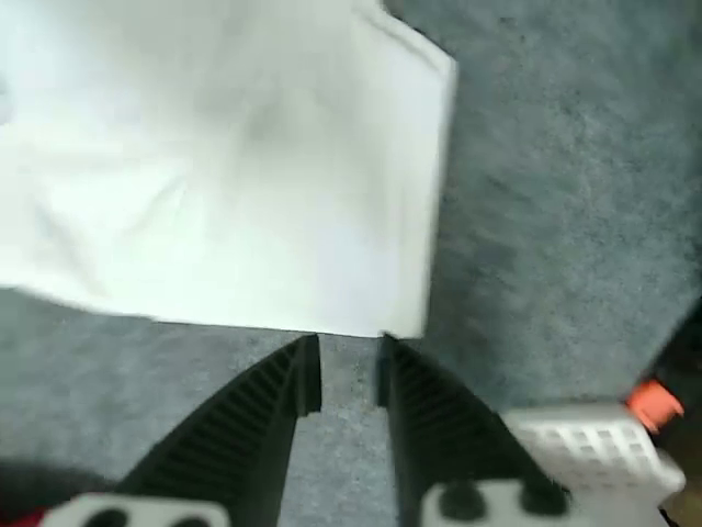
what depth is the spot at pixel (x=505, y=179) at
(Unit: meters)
roughly 0.190 meters
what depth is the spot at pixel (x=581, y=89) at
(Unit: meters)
roughly 0.177 meters
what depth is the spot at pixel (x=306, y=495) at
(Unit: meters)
roughly 0.249 meters
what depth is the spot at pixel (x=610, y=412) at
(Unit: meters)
roughly 0.217 meters
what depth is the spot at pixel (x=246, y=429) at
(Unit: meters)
roughly 0.095 meters
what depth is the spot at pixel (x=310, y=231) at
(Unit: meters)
roughly 0.198 meters
